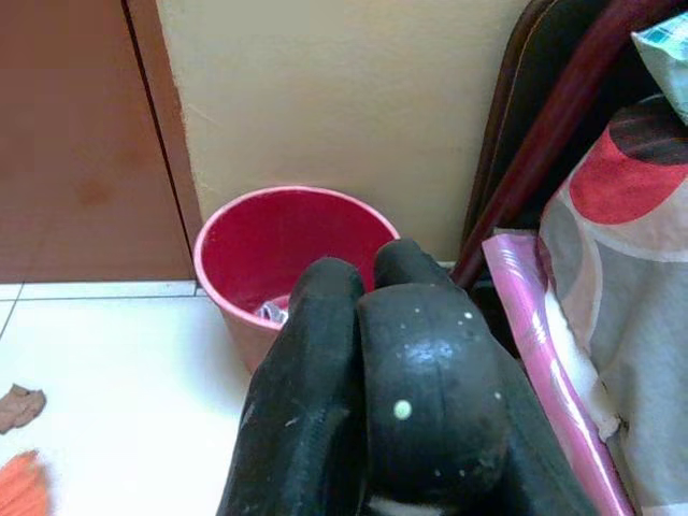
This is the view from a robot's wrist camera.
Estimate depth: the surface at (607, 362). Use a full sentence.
From the lens, the surface at (607, 362) is about 44.5 centimetres away.
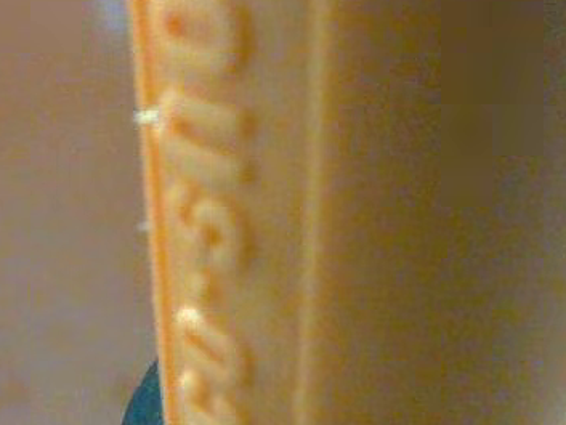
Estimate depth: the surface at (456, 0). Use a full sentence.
From the lens, the surface at (456, 0) is about 4.5 centimetres away.
